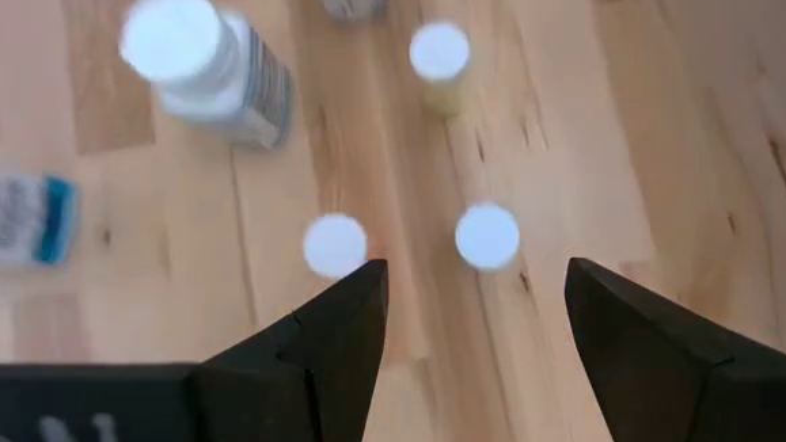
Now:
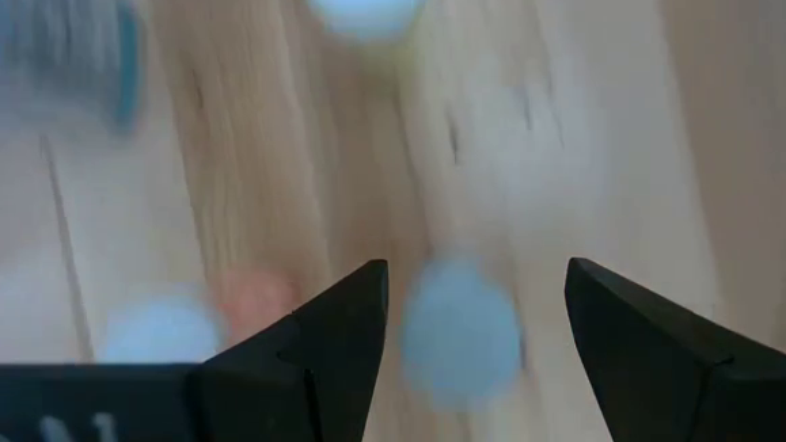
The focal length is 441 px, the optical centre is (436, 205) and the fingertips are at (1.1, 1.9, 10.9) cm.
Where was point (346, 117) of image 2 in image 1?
[415, 139]
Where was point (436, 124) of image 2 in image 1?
[470, 142]
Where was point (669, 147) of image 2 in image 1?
[619, 156]
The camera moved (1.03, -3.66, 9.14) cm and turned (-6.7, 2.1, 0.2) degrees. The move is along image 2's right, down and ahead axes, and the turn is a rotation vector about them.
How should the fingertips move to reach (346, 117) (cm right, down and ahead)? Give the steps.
Match in image 1: (415, 139)
Lens distortion: small
Corrected for the turn = (415, 139) rotated by (6.7, -2.1, -0.2) degrees = (398, 85)
Disparity in x = 398 - 346 = 52 px
Pixels from centre = 398 - 436 = -38 px
Depth = (focal length × move right - pixels from centre × move ahead) / disparity = (441 × 1.03 - (-38) × 9.14) / 52 = (454.23 - (-347.32)) / 52 = 801.55 / 52 = 15.4 cm
Right of the camera = (x - centre x) × depth / focal length = (346 - 436) × 15.4 / 441 = -3.1 cm
Down from the camera = (y - centre y) × depth / focal length = (117 - 205) × 15.4 / 441 = -3.1 cm
Offset = (right, down, depth) - fingertips = (-3.1, -3.1, 15.4) - (1.1, 1.9, 10.9) = (-4.2, -5.0, 4.5) cm
If I closed now, would that point be between the fingertips? no
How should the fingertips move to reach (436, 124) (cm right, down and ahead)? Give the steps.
Match in image 1: (470, 142)
Lens distortion: small
Corrected for the turn = (470, 142) rotated by (6.7, -2.1, -0.2) degrees = (454, 88)
Disparity in y = 88 - 124 = -36 px
Pixels from centre = 88 - 205 = -117 px
Depth = (focal length × move down - pixels from centre × move ahead) / disparity = (441 × (-3.66) - (-117) × 9.14) / (-36) = (-1614.06 - (-1069.38)) / (-36) = -544.68 / (-36) = 15.1 cm
Right of the camera = (x - centre x) × depth / focal length = (436 - 436) × 15.1 / 441 = 0.0 cm
Down from the camera = (y - centre y) × depth / focal length = (124 - 205) × 15.1 / 441 = -2.8 cm
Offset = (right, down, depth) - fingertips = (0.0, -2.8, 15.1) - (1.1, 1.9, 10.9) = (-1.1, -4.7, 4.2) cm
If I closed now, would that point be between the fingertips? no
